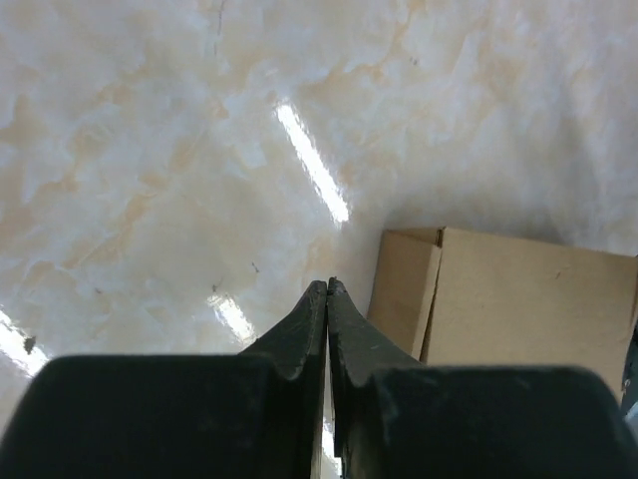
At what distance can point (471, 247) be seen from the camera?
19.6cm

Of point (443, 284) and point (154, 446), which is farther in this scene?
point (443, 284)

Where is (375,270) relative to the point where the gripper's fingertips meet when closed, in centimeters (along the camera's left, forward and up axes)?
(-3.1, 9.3, 0.0)

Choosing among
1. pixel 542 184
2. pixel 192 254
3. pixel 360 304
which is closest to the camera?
pixel 192 254

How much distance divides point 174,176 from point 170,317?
0.072 m

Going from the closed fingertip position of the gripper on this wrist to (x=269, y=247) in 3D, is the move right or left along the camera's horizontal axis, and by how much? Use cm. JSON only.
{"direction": "left", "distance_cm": 3.1}

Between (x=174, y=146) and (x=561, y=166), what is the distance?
10.77 inches

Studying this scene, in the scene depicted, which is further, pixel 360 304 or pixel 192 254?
pixel 360 304

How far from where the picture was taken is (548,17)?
264mm

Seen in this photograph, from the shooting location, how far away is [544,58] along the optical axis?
269 millimetres

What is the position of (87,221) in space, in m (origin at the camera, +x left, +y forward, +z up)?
(0.109, 0.178, 0.009)

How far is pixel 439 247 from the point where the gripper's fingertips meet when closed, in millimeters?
70

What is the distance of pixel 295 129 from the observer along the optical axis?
209 millimetres

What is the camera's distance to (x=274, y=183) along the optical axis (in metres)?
0.209

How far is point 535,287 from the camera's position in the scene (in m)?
0.224

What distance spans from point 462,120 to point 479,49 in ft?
0.151

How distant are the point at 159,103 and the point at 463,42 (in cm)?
18.4

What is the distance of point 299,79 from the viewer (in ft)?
0.674

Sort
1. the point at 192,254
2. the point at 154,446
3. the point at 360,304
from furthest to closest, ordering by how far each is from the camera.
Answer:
the point at 360,304 → the point at 192,254 → the point at 154,446

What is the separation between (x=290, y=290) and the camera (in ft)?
0.731

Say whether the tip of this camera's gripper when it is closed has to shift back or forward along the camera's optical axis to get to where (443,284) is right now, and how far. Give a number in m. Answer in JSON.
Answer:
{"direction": "forward", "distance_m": 0.043}

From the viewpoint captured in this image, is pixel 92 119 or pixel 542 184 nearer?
pixel 92 119

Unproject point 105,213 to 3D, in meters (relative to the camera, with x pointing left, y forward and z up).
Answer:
(0.102, 0.180, 0.013)

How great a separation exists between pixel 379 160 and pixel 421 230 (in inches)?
1.97

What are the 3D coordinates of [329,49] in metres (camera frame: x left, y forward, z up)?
(-0.003, 0.209, 0.103)

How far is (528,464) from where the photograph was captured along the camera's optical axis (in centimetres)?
2.9

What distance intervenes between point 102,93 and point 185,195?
0.186ft
